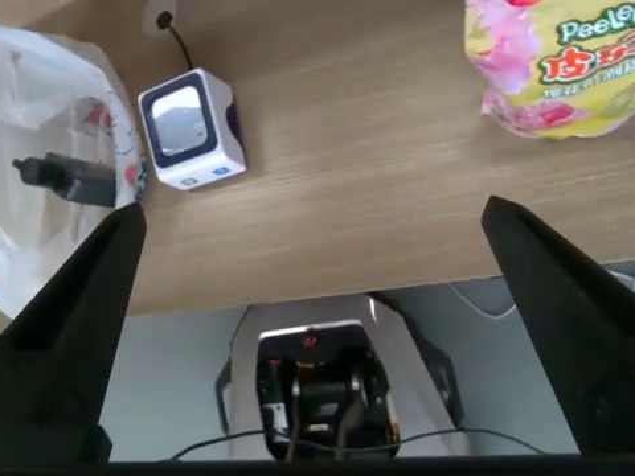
If this photo were flipped top-to-bottom, which side of the white box scanner would the package be on: left or right? Return JSON.
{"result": "right"}

In a photo editor, should I drag the package left or right to bring it horizontally closer to the white box scanner? Return JSON.
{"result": "left"}

Sorting items by how far they are from the camera, closest first, does the white box scanner come after the package? Return JSON.
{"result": "yes"}

